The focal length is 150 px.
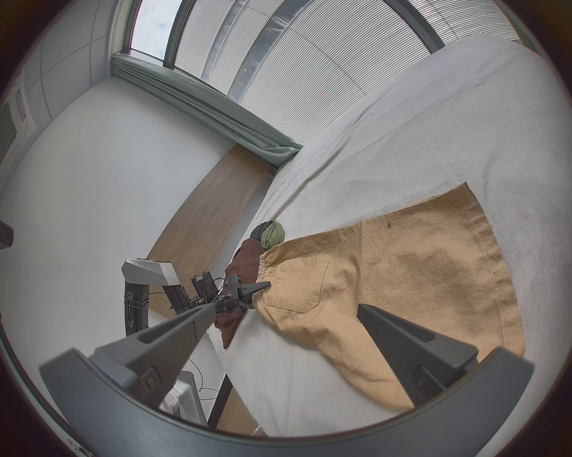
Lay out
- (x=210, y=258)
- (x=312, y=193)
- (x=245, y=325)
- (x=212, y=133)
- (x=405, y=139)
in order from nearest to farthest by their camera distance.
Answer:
(x=405, y=139)
(x=245, y=325)
(x=312, y=193)
(x=210, y=258)
(x=212, y=133)

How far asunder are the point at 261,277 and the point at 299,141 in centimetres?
122.5

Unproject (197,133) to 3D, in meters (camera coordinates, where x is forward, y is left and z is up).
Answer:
(1.142, 0.797, 0.864)

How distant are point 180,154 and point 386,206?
55.27 inches

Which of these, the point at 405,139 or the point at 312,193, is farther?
the point at 312,193

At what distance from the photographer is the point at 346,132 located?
23.85 inches

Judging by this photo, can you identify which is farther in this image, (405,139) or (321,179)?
(321,179)

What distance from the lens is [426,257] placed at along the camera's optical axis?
0.151 metres

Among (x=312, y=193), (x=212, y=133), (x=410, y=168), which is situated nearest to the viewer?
(x=410, y=168)

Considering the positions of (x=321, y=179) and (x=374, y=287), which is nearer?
(x=374, y=287)

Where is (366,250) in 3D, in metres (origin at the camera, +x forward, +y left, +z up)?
(0.234, -0.132, -0.035)

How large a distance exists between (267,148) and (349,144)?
0.883 m

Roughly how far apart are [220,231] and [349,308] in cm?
98.6

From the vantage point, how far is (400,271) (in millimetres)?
172

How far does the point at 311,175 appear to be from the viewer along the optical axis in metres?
0.631

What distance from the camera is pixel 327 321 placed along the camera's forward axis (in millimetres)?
199

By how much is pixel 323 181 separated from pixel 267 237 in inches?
11.41

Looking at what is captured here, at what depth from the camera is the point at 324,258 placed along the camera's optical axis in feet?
0.992

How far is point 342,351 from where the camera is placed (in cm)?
15.2

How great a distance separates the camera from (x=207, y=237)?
0.964m

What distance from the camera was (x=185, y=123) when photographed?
3.593ft

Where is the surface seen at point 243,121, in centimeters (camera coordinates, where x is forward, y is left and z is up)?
(108.5, 34.4, 88.3)

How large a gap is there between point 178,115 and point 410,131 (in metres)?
1.761
